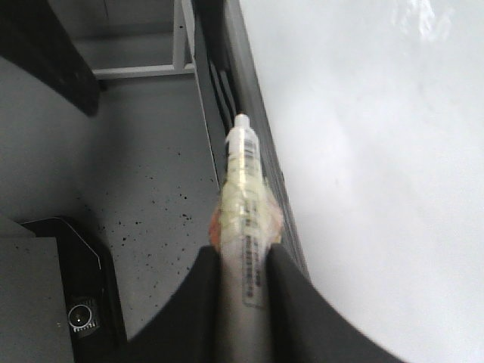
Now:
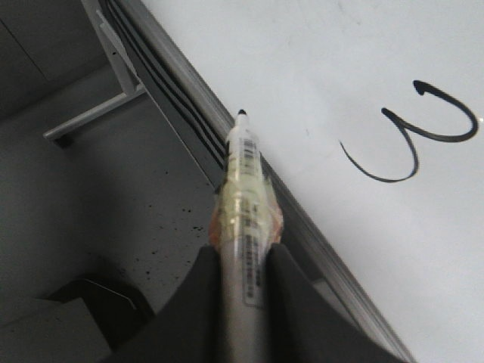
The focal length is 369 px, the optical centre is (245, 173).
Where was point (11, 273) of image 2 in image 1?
[0, 186]
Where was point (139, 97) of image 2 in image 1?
[184, 75]
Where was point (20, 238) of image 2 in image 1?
[22, 158]
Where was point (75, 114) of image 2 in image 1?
[120, 66]
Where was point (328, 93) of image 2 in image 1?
[375, 159]
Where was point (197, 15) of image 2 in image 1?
[282, 36]
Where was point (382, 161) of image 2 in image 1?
[399, 242]
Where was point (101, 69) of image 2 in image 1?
[162, 34]
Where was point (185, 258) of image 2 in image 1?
[164, 240]
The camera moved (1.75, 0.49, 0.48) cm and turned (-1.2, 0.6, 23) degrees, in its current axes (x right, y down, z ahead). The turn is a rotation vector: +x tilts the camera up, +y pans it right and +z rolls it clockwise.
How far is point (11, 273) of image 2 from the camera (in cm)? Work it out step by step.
In image 1: (0, 186)
Lens distortion: small
Corrected for the turn = (0, 186) rotated by (1.2, -0.6, -23) degrees = (18, 274)
Parallax in x = 18 - 11 = 7 px, too small to triangulate
Depth by eye ~ 102.7 cm
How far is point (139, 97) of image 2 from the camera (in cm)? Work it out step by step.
In image 1: (184, 75)
Lens distortion: small
Corrected for the turn = (184, 75) rotated by (1.2, -0.6, -23) degrees = (145, 99)
Parallax in x = 145 - 139 = 6 px, too small to triangulate
Depth by eye ~ 124.1 cm
